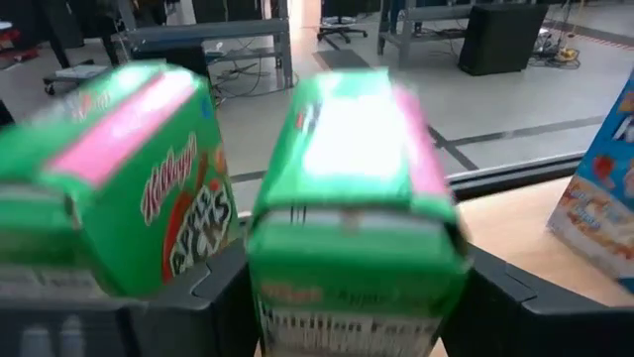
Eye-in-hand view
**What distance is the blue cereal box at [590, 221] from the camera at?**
Approx. 0.190 metres

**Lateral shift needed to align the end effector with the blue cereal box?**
0.153 metres right

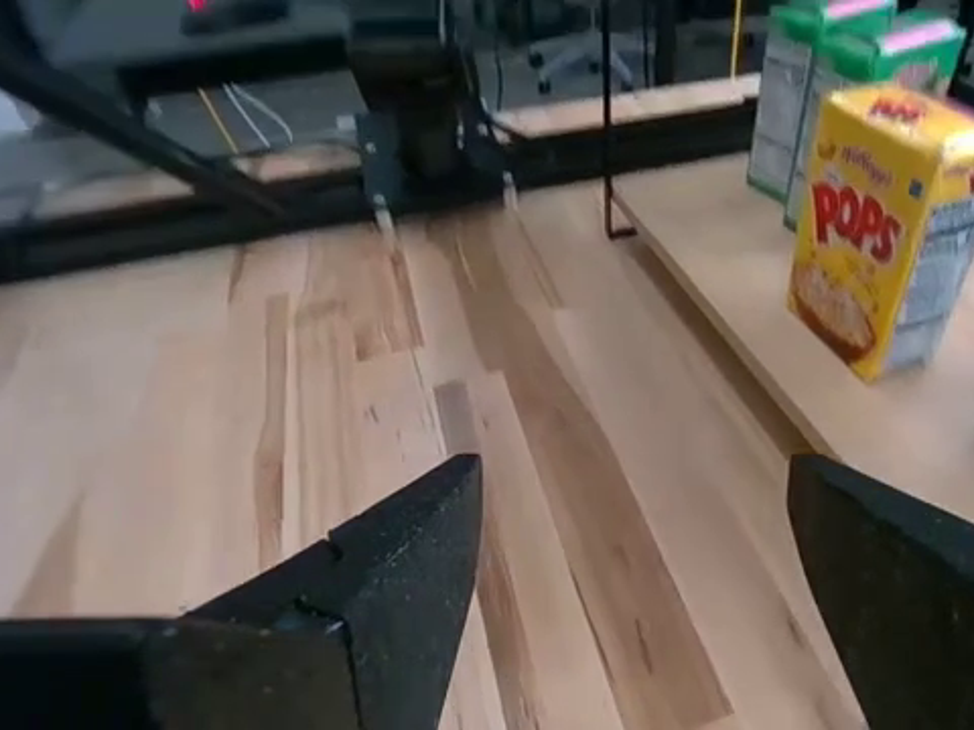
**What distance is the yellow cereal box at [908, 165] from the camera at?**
Approx. 0.266 metres

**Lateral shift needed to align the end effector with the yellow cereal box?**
0.121 metres right

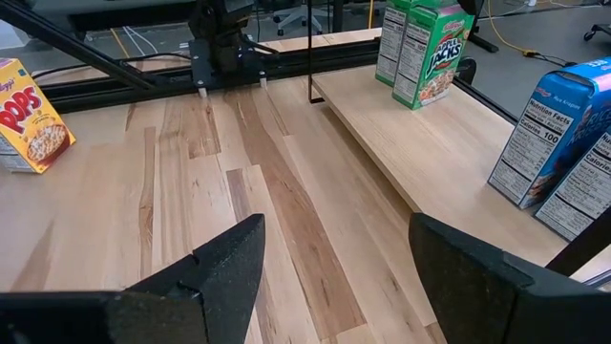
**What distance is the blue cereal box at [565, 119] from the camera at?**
Approx. 0.235 metres

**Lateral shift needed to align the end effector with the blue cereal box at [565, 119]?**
0.183 metres right

